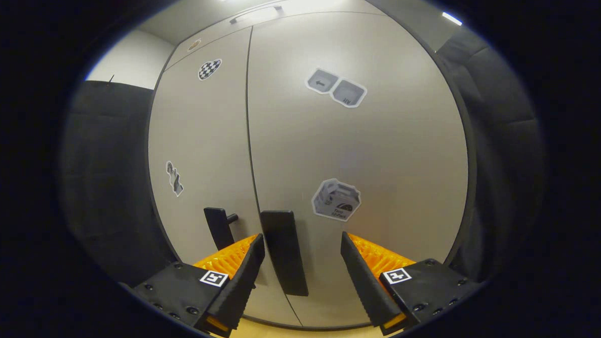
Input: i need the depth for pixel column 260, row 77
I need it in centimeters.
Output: About 16.2 centimeters.
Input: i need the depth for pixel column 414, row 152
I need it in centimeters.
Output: I'd estimate 13.0 centimeters.
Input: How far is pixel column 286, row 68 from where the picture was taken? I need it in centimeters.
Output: It's 15.4 centimeters away.
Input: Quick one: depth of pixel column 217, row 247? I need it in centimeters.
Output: 15.6 centimeters.
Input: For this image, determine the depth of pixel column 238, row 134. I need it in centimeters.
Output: Roughly 17.3 centimeters from the viewpoint.
